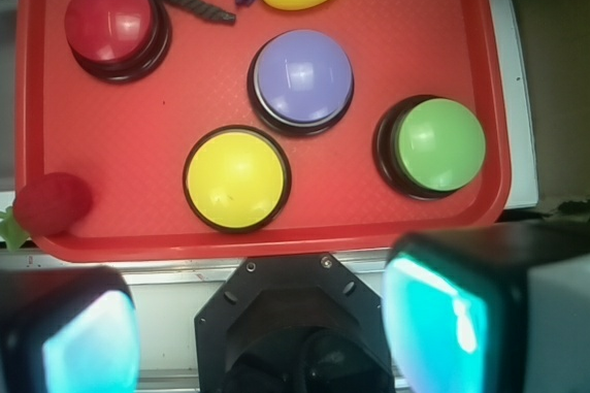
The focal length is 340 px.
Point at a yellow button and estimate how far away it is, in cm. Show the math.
Location: (236, 178)
Opposite edges: (237, 126), (237, 232)
Span in the image = 232 - 126 = 106 px
Actual span ≈ 8.4 cm
Distance from the camera = focal length × actual span / span in the image = 340 × 8.4 / 106 = 26.9 cm
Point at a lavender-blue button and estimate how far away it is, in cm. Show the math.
Location: (302, 76)
Opposite edges: (253, 79), (353, 79)
Span in the image = 353 - 253 = 100 px
Actual span ≈ 7.9 cm
Distance from the camera = focal length × actual span / span in the image = 340 × 7.9 / 100 = 26.9 cm
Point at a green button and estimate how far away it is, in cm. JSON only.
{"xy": [441, 145], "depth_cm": 25.8}
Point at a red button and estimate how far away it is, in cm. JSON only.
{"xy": [110, 22], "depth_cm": 27.2}
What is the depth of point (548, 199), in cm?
29.4
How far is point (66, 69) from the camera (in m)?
0.30
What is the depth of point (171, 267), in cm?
29.9
